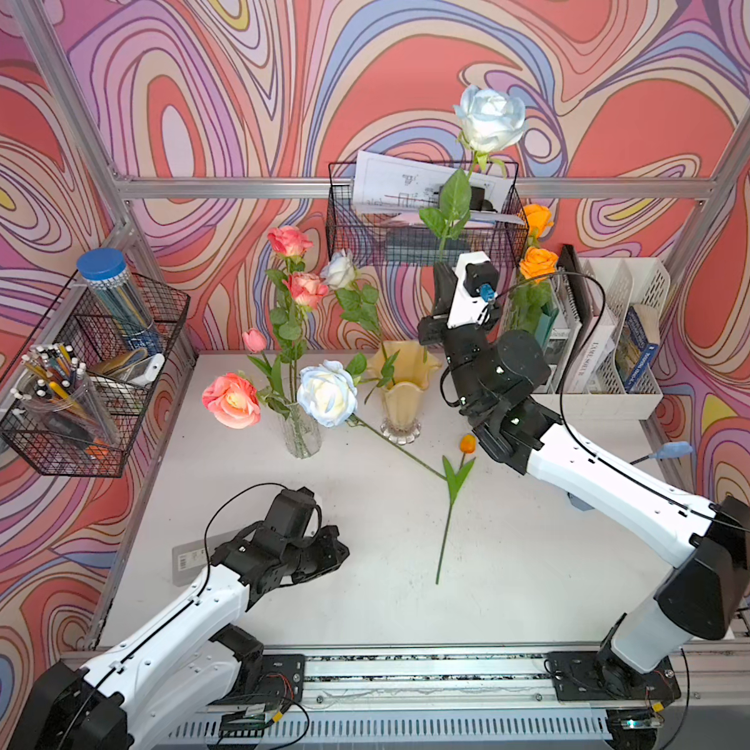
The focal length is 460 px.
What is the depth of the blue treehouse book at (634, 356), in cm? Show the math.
True size ≈ 16.0 cm
Edges: (624, 390), (645, 322)
Size in pixels = √((645 - 624)² + (390 - 322)²) = 71 px
Depth = focal length × true size / size in pixels = 460 × 16.0 / 71 = 103.7 cm
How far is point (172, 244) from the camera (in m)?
1.019
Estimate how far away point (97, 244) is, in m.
0.883
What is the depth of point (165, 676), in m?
0.470
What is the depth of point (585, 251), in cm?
104.6
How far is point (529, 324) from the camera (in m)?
0.896
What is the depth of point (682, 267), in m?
1.038
